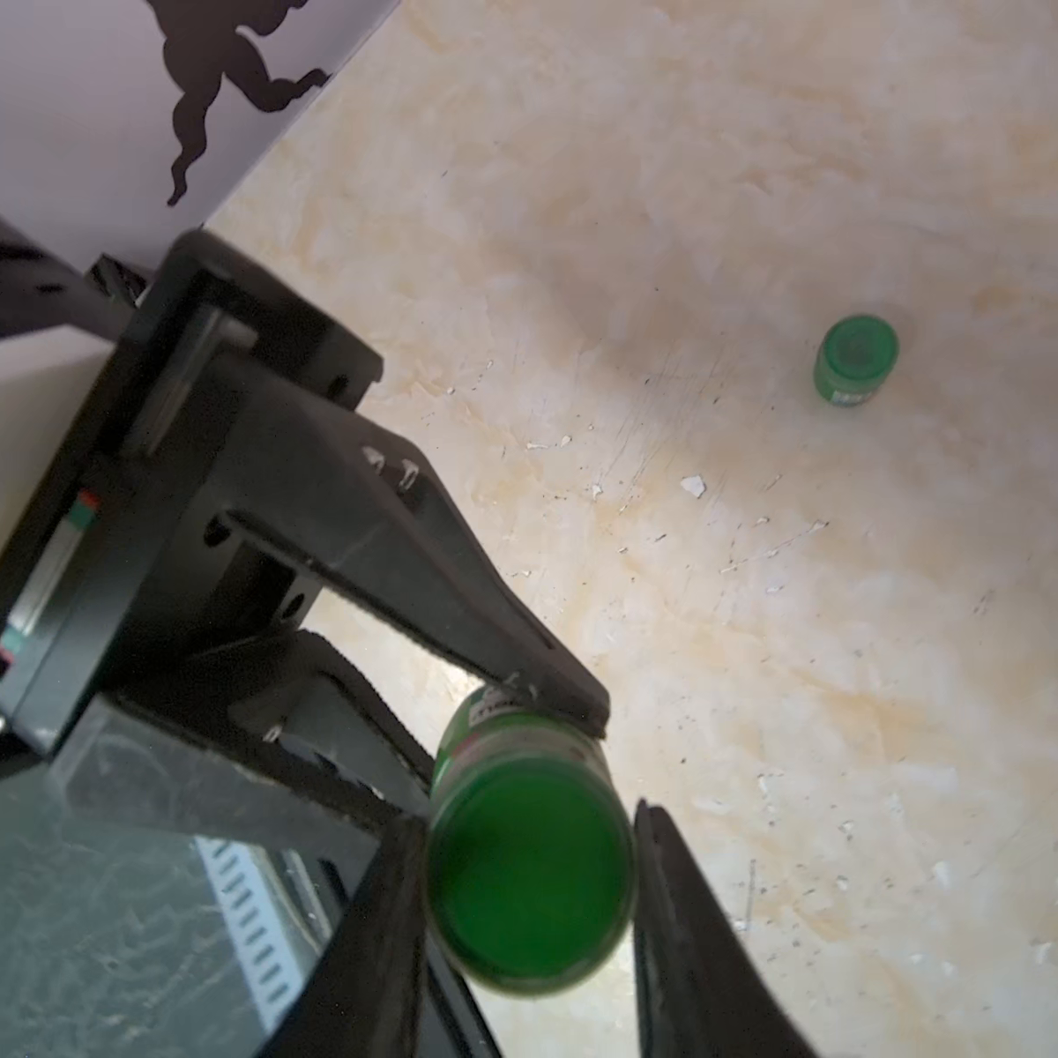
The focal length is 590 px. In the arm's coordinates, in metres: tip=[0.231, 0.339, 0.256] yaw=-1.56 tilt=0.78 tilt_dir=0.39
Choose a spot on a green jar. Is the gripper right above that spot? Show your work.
Green jar: at (532, 846)
Spot straight below the gripper: (675, 726)
Error right in the picture ≈ 0.004 m
Error up in the picture ≈ 0.002 m
Picture right, in the arm's axes = (cos(yaw), sin(yaw)) = (cos(-1.56), sin(-1.56)) = (0.011, -1.000)
Picture up, in the arm's axes = (-sin(yaw), cos(yaw)) = (1.000, 0.011)
Move = error right × picture right + error up × picture up = 0.004 × (0.011, -1.000) + 0.002 × (1.000, 0.011) = (0.002, -0.004) m
Goal = tip + move = (0.231, 0.339) + (0.002, -0.004) = (0.233, 0.335) m
Distance to move = √(0.002² + (-0.004)²) = 0.004 m
Lined up (within 0.02 m)? 0.004 < 0.02, so yes
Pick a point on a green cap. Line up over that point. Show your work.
Green cap: at (861, 346)
Spot straight below the gripper: (675, 726)
Error right in the picture ≈ 0.100 m
Error up in the picture ≈ 0.167 m
Picture right, in the arm's axes = (cos(yaw), sin(yaw)) = (cos(-1.56), sin(-1.56)) = (0.011, -1.000)
Picture up, in the arm's axes = (-sin(yaw), cos(yaw)) = (1.000, 0.011)
Move = error right × picture right + error up × picture up = 0.100 × (0.011, -1.000) + 0.167 × (1.000, 0.011) = (0.168, -0.098) m
Goal = tip + move = (0.231, 0.339) + (0.168, -0.098) = (0.399, 0.241) m
Distance to move = √(0.168² + (-0.098)²) = 0.194 m
Lined up to begin with (within 0.02 m)? 0.194 ≥ 0.02, so no
